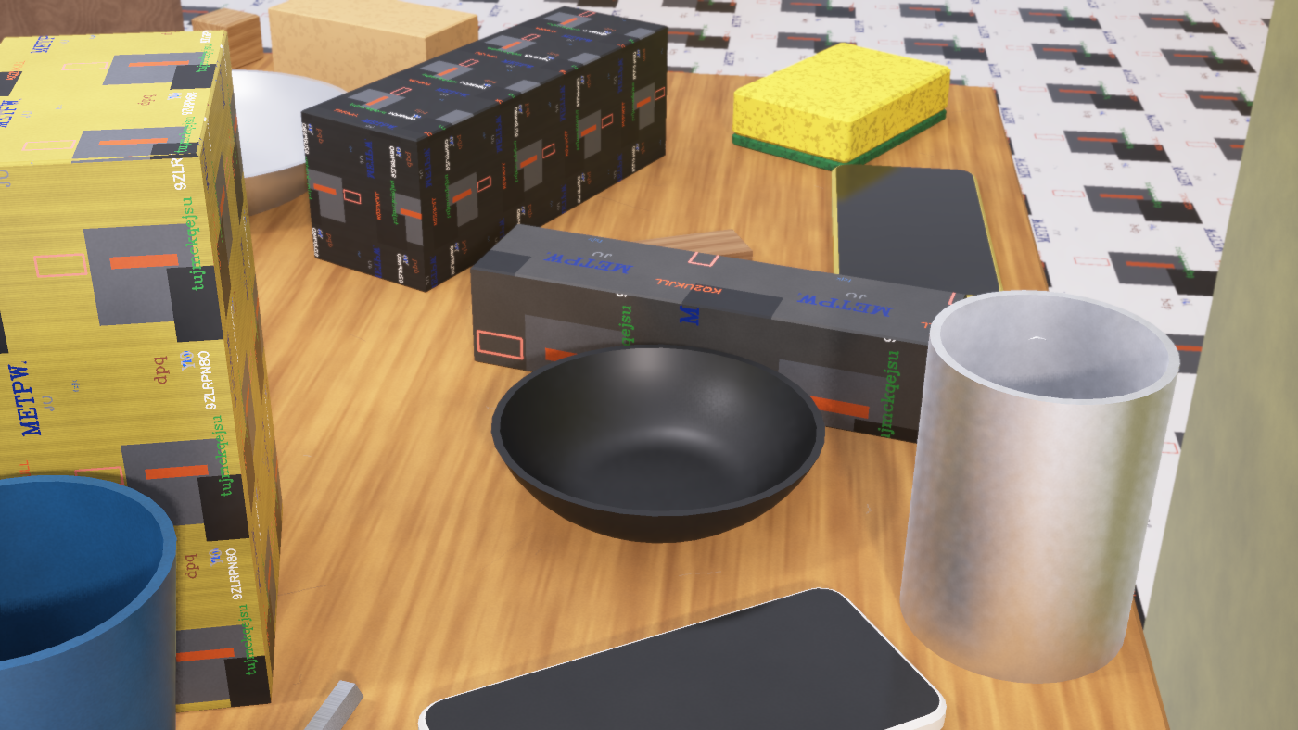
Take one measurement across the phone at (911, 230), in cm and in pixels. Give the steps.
Physical size ~ 7.4 cm
Opposite edges: (832, 227), (990, 234)
Size in the image = sqrt((990 - 832)**2 + (234 - 227)**2) = 158 px
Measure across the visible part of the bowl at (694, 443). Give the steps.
Physical size ~ 11.2 cm
Opposite edges: (494, 443), (823, 443)
Size in the image = 823 - 494 = 329 px
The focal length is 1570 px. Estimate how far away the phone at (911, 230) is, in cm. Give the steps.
Depth = focal length * physical size / size in the image = 1570 * 7.4 / 158 = 73.5 cm
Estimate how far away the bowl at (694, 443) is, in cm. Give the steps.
Depth = focal length * physical size / size in the image = 1570 * 11.2 / 329 = 53.4 cm
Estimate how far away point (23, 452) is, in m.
0.41
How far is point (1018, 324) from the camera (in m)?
0.49
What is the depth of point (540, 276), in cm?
61.6
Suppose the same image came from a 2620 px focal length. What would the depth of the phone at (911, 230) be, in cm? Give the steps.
Depth = focal length * physical size / size in the image = 2620 * 7.4 / 158 = 122.7 cm
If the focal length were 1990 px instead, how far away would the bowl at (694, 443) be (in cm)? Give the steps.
Depth = focal length * physical size / size in the image = 1990 * 11.2 / 329 = 67.7 cm
